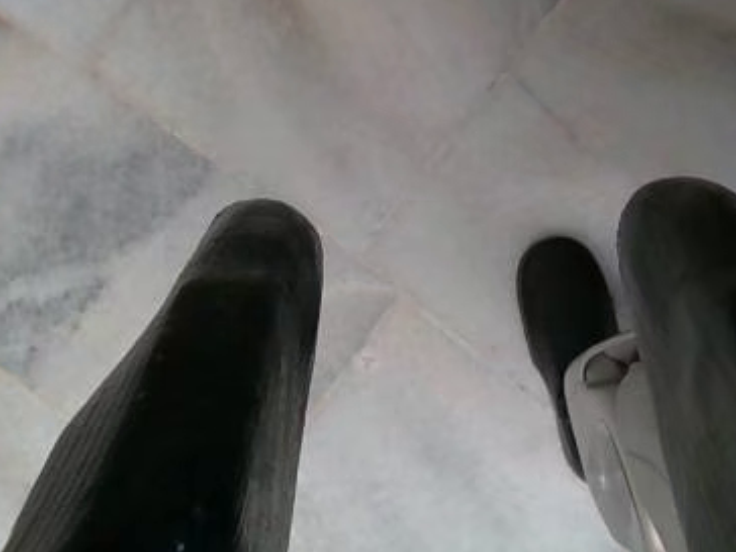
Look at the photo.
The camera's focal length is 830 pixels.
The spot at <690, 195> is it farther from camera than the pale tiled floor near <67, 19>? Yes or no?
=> no
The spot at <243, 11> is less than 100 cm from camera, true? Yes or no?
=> yes
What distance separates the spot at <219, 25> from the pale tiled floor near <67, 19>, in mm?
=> About 127 mm apart.
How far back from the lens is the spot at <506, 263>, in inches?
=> 25.5 in or so.
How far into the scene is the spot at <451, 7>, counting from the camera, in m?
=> I'd say 0.628 m.
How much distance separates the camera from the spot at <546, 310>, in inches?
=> 24.4 in from the camera.
